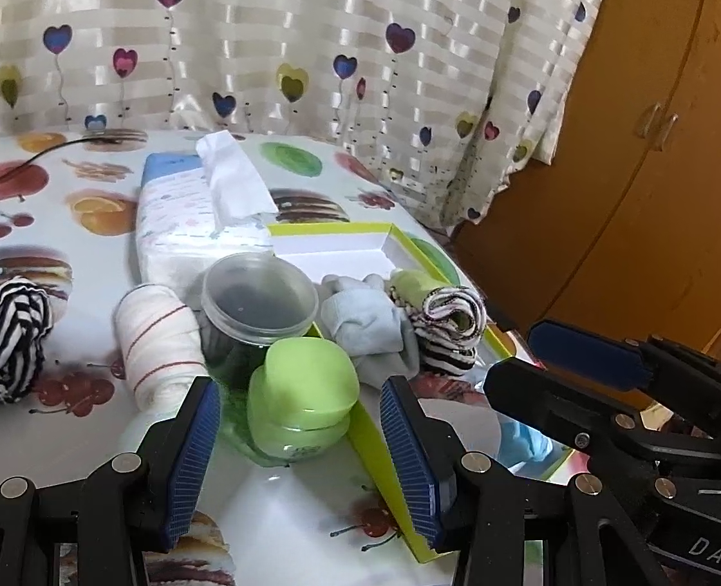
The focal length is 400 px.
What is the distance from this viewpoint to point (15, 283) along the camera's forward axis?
168mm

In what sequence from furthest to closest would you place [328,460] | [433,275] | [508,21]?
1. [508,21]
2. [433,275]
3. [328,460]

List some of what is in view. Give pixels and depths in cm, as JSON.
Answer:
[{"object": "black-and-white striped sock roll", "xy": [6, 345], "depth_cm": 15.4}]

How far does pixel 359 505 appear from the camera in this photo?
20.9 cm

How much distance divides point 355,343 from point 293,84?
593 millimetres

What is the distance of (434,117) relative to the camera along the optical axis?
0.859m

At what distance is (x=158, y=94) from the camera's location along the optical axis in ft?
1.778

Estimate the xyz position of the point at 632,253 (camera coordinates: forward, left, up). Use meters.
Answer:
(0.795, -0.667, 0.088)

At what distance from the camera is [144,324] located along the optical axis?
0.636 feet

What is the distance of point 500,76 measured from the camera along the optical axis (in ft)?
2.753

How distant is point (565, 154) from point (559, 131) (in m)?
0.065

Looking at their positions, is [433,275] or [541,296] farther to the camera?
[541,296]

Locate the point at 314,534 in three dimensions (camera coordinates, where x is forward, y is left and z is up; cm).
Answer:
(18.6, 2.0, -13.2)

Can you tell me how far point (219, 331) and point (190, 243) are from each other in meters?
0.062

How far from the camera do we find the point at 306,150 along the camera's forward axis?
55.8 centimetres

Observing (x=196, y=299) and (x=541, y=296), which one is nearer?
(x=196, y=299)

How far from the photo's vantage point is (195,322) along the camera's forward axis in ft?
0.721

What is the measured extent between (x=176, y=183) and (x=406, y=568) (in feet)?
0.994
